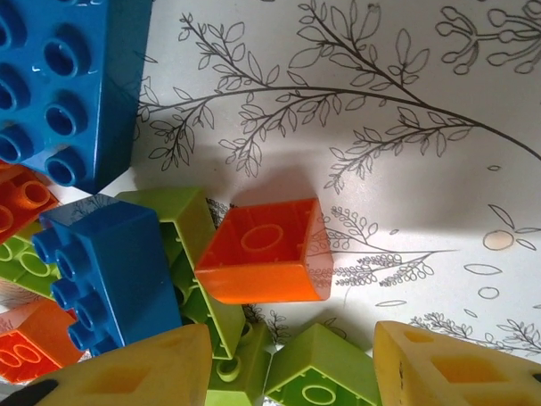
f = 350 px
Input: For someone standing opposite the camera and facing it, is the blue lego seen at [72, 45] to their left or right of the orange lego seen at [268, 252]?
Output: right
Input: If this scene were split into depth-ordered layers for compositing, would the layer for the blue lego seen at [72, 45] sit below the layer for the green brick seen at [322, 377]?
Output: no
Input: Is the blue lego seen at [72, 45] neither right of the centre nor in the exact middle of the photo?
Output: yes
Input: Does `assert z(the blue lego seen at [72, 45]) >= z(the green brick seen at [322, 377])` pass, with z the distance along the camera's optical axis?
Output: no
